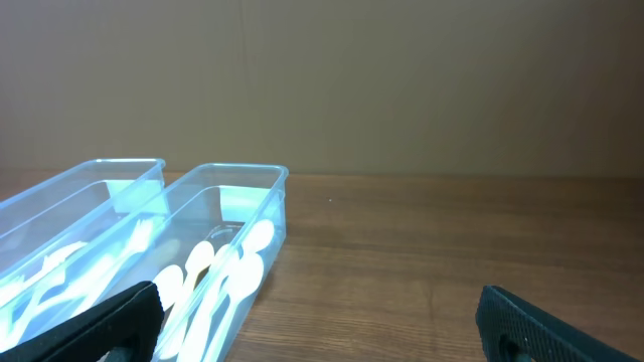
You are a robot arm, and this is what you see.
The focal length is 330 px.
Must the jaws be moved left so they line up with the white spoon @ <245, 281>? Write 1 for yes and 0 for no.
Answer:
1
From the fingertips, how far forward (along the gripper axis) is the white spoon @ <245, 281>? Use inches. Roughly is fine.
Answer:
Approximately 7 inches.
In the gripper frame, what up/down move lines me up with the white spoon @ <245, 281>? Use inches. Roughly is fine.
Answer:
Down 6 inches.
